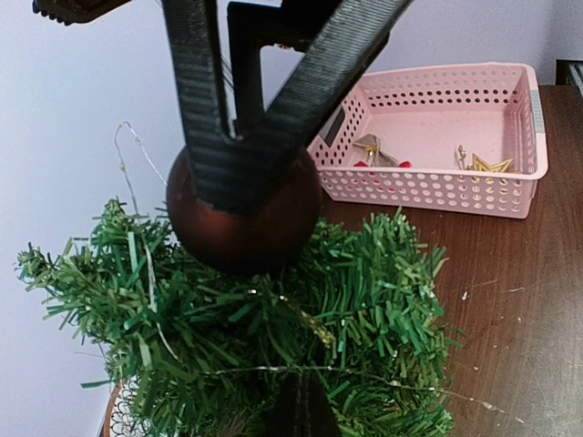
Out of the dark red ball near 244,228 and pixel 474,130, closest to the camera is the dark red ball near 244,228.
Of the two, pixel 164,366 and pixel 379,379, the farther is pixel 379,379.
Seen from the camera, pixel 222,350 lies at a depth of 9 centimetres.
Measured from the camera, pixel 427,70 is 38 centimetres away.
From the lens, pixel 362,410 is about 12 centimetres away.
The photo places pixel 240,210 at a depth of 7 centimetres.
